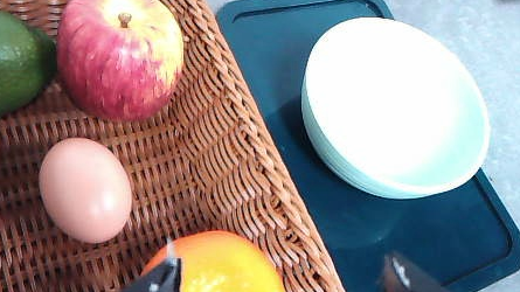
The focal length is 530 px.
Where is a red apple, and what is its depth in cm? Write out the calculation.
Pixel: (120, 40)
Edge pixels: (57, 54), (182, 54)
Size in pixels = 182 - 57 = 125 px
True size ≈ 6.7 cm
Distance from the camera = focal length · true size / size in pixels = 530 · 6.7 / 125 = 28.4 cm
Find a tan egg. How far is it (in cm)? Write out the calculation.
Pixel: (83, 182)
Edge pixels: (61, 141), (109, 238)
Size in pixels = √((109 - 61)² + (238 - 141)²) = 108 px
True size ≈ 5.9 cm
Distance from the camera = focal length · true size / size in pixels = 530 · 5.9 / 108 = 29.0 cm
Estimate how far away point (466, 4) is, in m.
0.535
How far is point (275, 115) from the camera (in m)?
0.396
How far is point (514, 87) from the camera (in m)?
0.501
